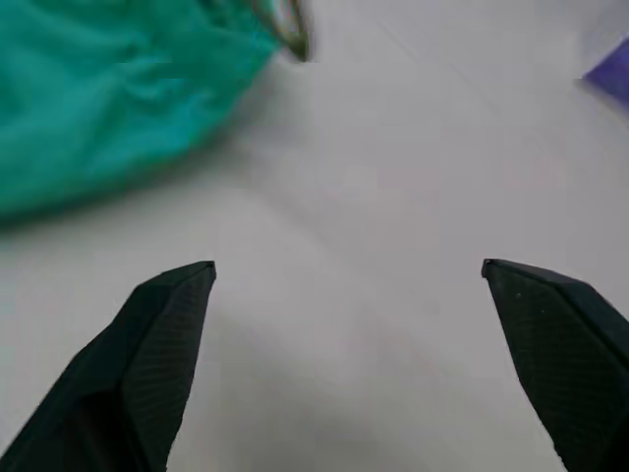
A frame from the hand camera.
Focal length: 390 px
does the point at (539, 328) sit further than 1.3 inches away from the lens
yes
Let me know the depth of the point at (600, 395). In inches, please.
2.4 inches or so.
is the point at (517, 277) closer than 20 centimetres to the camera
yes
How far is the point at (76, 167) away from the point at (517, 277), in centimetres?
Somewhere around 14.9 centimetres.
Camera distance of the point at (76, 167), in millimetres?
The depth is 143 millimetres.
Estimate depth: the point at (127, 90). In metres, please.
The point at (127, 90) sits about 0.163 metres away.
